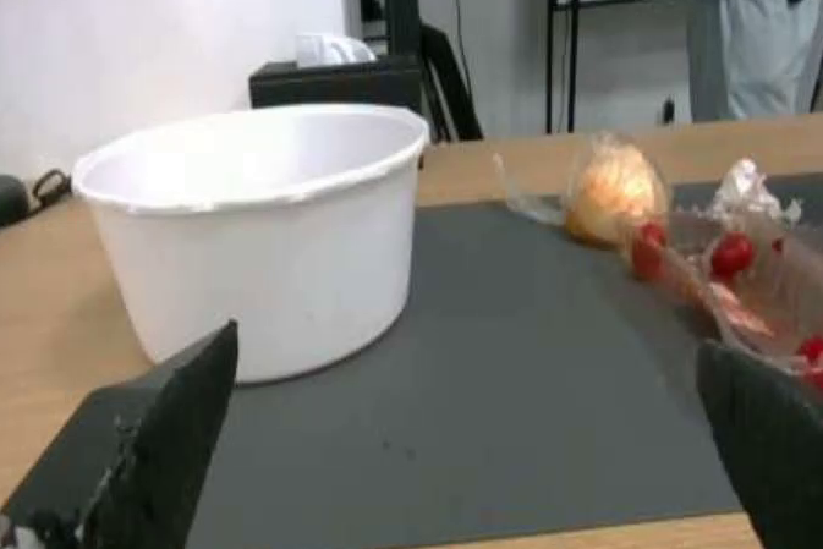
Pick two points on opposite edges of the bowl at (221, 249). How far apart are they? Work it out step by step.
Real span ≈ 18.2 cm
Edges: (111, 263), (414, 225)
Apparent span = √((414 − 111)² + (263 − 225)²) = 305 px
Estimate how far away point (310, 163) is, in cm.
49.9
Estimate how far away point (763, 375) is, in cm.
10.3
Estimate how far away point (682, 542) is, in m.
0.25
